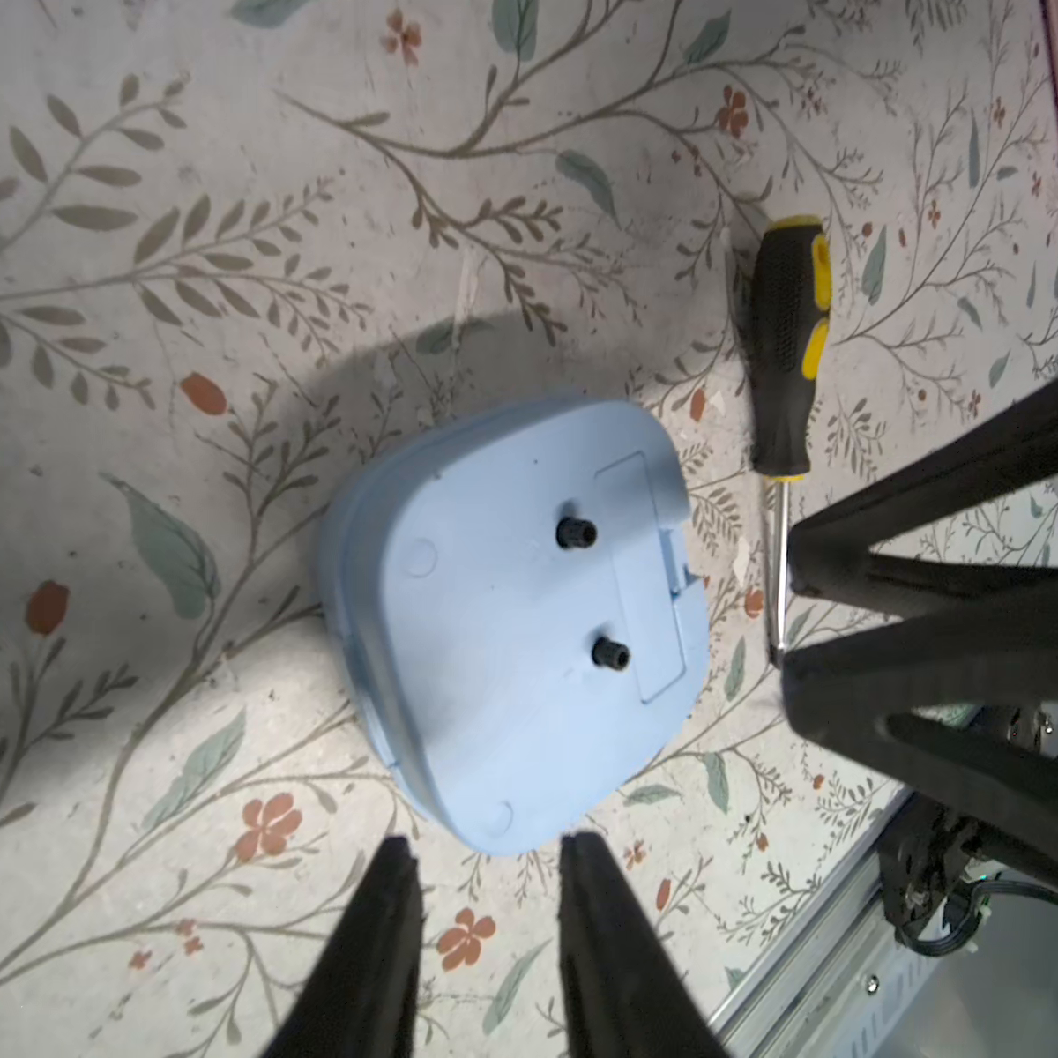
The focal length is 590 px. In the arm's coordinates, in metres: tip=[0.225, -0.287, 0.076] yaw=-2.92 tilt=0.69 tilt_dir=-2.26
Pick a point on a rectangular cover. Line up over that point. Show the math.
Rectangular cover: at (643, 577)
Spot straight below the gripper: (389, 774)
Error right in the picture ≈ 0.058 m
Error up in the picture ≈ 0.036 m
Picture right, in the arm's axes = (cos(yaw), sin(yaw)) = (cos(-2.92), sin(-2.92)) = (-0.976, -0.220)
Picture up, in the arm's axes = (-sin(yaw), cos(yaw)) = (0.220, -0.976)
Move = error right × picture right + error up × picture up = 0.058 × (-0.976, -0.220) + 0.036 × (0.220, -0.976) = (-0.049, -0.048) m
Goal = tip + move = (0.225, -0.287) + (-0.049, -0.048) = (0.176, -0.335) m
Length of the move = √((-0.049)² + (-0.048)²) = 0.069 m
Lined up before moving (within 0.02 m)? 0.069 ≥ 0.02, so no
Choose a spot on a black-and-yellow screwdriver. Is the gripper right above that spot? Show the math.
Black-and-yellow screwdriver: at (788, 338)
Spot straight below the gripper: (389, 774)
Error right in the picture ≈ 0.147 m
Error up in the picture ≈ 0.102 m
Picture right, in the arm's axes = (cos(yaw), sin(yaw)) = (cos(-2.92), sin(-2.92)) = (-0.976, -0.220)
Picture up, in the arm's axes = (-sin(yaw), cos(yaw)) = (0.220, -0.976)
Move = error right × picture right + error up × picture up = 0.147 × (-0.976, -0.220) + 0.102 × (0.220, -0.976) = (-0.121, -0.132) m
Goal = tip + move = (0.225, -0.287) + (-0.121, -0.132) = (0.104, -0.419) m
Length of the move = √((-0.121)² + (-0.132)²) = 0.179 m
Lined up (within 0.02 m)? 0.179 ≥ 0.02, so no
